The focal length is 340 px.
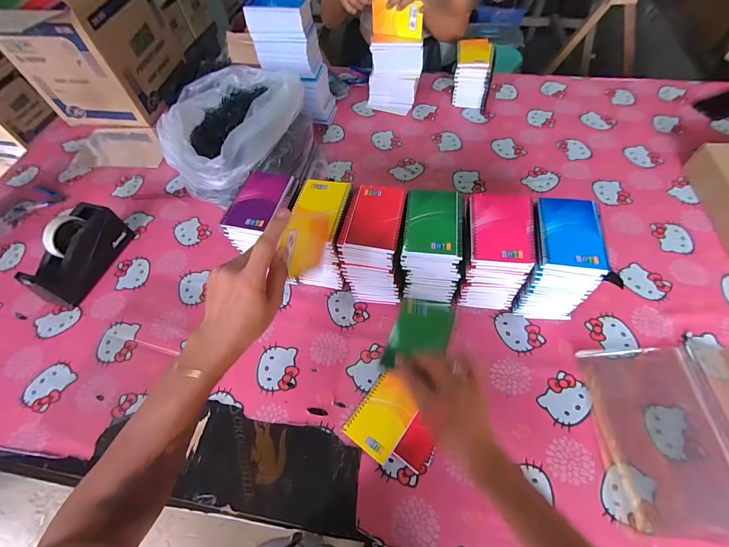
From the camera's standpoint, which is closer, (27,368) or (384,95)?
(27,368)

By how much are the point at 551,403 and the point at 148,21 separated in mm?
1431

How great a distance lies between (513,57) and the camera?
168.3 centimetres

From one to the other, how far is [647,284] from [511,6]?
94.33 inches

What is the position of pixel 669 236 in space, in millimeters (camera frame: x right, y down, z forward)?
(649, -79, 711)

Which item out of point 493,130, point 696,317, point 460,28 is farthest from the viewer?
point 460,28

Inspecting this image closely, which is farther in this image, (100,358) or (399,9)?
(399,9)

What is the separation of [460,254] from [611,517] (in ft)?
1.39

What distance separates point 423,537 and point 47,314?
2.693ft

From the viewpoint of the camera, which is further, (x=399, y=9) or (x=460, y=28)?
(x=460, y=28)

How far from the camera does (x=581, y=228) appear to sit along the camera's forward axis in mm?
506

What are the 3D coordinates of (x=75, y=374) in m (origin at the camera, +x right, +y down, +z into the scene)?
(-0.533, 0.187, 0.627)

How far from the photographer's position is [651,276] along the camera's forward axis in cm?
66.2

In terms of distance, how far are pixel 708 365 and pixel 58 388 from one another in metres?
1.14

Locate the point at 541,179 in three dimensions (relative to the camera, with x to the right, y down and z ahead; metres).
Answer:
(0.435, -0.231, 0.826)

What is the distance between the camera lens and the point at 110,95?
0.99m

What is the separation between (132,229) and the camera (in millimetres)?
806

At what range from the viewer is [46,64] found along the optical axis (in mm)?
931

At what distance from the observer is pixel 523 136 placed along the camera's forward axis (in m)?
0.92

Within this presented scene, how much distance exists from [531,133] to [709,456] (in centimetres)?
78.6

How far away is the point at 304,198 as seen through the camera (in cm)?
58.9

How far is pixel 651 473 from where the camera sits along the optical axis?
48.6 cm

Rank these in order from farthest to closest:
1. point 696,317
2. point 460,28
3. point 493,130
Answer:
point 460,28
point 493,130
point 696,317
